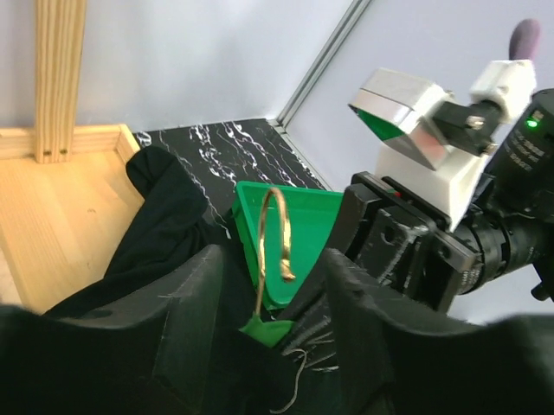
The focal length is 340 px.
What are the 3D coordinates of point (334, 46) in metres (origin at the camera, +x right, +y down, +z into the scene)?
(0.141, -0.413, 0.841)

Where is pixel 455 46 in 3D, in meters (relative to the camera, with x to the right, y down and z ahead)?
(0.370, -0.343, 0.696)

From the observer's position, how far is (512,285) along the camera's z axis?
749mm

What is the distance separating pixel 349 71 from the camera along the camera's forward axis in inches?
33.57

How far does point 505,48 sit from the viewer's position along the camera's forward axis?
25.43 inches

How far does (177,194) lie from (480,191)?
43.8 cm

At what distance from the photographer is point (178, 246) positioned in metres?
0.490

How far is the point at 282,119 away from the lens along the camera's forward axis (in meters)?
1.005

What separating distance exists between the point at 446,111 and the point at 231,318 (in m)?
0.417

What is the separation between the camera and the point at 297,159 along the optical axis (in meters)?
0.900

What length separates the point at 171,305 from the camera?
3.16 inches

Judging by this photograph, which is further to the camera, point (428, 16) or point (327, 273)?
point (428, 16)

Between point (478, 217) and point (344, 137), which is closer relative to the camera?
point (478, 217)

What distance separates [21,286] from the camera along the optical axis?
406 millimetres

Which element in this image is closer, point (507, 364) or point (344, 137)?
point (507, 364)

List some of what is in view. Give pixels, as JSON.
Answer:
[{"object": "brass hook", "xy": [282, 235]}]

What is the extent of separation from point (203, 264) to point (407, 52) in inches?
31.85

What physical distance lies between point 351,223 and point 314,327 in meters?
0.059
